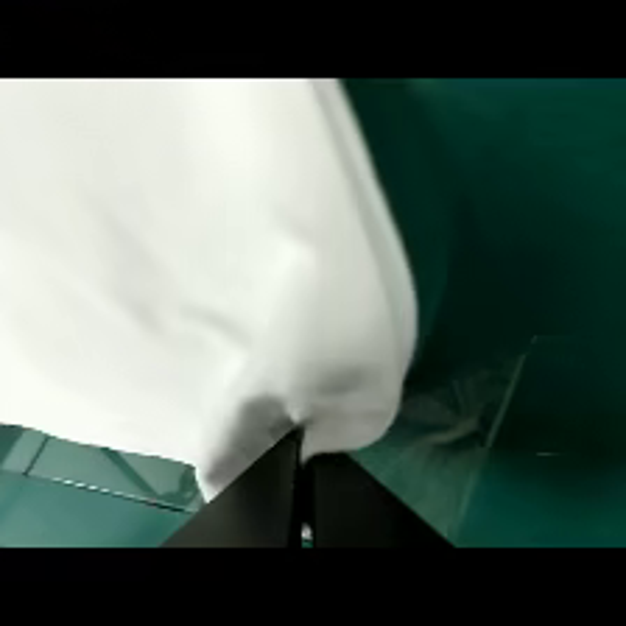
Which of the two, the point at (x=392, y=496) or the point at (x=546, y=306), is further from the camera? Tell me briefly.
The more distant is the point at (x=546, y=306).
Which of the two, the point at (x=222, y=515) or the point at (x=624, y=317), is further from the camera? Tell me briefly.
The more distant is the point at (x=624, y=317).
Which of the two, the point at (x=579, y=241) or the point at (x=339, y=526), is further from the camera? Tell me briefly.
The more distant is the point at (x=579, y=241).
